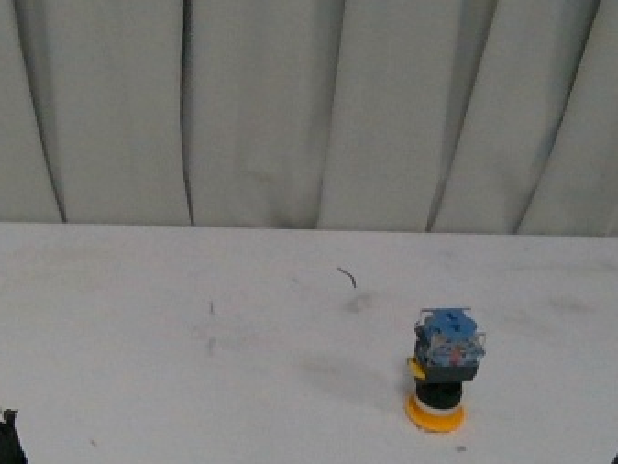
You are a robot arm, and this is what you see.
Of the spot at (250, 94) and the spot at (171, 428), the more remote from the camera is the spot at (250, 94).
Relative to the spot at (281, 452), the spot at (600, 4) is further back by 14.5 cm.
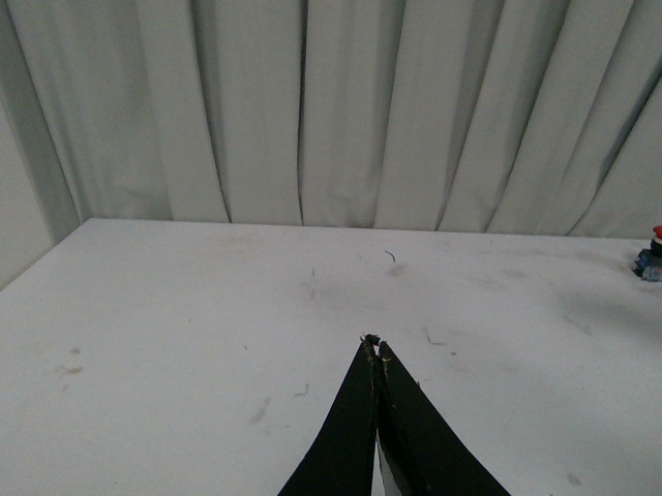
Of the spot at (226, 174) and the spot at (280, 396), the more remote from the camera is the spot at (226, 174).
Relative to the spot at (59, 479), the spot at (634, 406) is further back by 8.6 cm.
